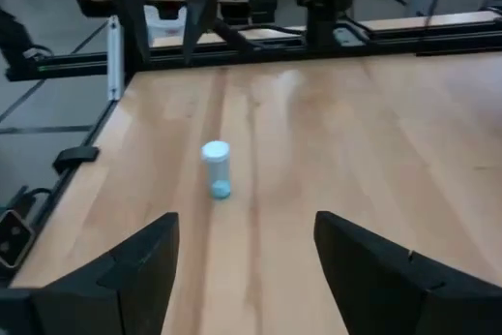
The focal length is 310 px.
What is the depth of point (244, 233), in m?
0.307
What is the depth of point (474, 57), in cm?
52.0
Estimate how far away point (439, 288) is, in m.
0.057
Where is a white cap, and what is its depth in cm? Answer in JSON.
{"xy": [216, 149], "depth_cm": 31.0}
